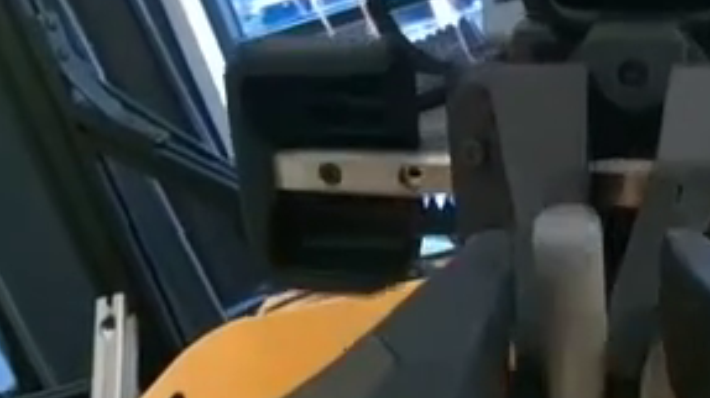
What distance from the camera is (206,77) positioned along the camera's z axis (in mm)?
3415

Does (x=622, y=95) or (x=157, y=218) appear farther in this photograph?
(x=157, y=218)

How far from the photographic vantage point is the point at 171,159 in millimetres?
550

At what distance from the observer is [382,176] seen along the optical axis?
20.0 centimetres

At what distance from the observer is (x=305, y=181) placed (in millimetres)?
209

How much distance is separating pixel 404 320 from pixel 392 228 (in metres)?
0.129

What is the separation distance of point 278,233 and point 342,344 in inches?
12.53

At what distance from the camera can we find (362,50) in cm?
19.5

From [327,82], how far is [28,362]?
3.104 metres

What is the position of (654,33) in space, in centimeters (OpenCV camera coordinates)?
(6.8, -3.8, 17.3)

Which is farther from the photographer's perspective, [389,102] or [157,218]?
[157,218]

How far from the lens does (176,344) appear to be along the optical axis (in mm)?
594

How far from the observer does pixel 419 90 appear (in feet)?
0.667

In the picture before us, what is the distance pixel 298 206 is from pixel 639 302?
10.4 cm

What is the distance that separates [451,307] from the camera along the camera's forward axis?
0.080 m

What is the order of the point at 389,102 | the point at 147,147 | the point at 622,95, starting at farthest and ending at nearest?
the point at 147,147 → the point at 389,102 → the point at 622,95

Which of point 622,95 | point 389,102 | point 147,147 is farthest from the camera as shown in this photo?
point 147,147

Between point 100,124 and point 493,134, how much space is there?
16.74 inches

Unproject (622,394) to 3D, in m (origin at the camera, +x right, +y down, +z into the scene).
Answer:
(0.041, 0.030, 0.121)

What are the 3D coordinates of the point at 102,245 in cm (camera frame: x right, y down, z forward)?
(-16.1, 2.9, 57.5)

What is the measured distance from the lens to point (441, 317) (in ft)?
0.257

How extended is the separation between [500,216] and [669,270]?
65 mm
